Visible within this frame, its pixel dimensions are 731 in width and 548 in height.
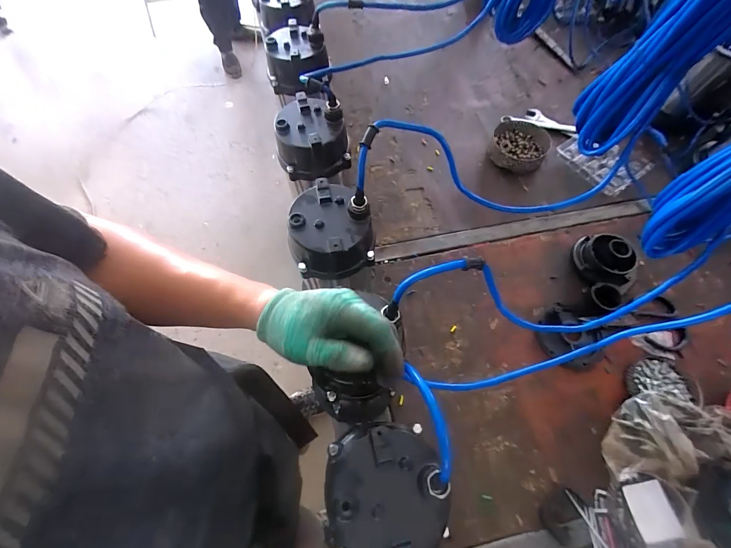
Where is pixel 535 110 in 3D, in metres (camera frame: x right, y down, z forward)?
(0.415, -0.401, 0.828)

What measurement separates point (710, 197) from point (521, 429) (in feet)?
1.353

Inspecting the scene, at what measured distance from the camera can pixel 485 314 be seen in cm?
65.0

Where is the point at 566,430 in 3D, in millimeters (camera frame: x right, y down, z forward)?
(331, 258, 555)

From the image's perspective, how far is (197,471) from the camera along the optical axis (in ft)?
0.836

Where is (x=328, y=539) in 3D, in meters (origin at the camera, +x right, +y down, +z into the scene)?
(-0.115, 0.833, 1.059)

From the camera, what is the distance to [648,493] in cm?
50.6

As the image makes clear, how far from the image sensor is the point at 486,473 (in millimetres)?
533

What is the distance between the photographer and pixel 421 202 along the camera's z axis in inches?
29.61

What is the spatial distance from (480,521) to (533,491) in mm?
95

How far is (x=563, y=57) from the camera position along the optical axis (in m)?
1.010

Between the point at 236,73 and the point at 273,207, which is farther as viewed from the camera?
the point at 236,73

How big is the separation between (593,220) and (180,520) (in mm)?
842

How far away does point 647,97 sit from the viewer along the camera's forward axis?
369 mm

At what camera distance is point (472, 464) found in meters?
0.539

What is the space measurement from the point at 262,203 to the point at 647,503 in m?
1.711

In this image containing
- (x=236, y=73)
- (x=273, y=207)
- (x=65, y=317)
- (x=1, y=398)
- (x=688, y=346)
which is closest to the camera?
(x=1, y=398)

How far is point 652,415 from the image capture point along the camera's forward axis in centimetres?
51.9

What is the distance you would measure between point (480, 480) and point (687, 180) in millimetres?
481

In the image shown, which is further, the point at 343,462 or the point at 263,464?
the point at 263,464

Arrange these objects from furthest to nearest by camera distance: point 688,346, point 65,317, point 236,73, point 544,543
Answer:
point 236,73
point 688,346
point 544,543
point 65,317

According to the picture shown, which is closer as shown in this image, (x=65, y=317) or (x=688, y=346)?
(x=65, y=317)

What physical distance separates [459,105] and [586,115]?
56.2 centimetres
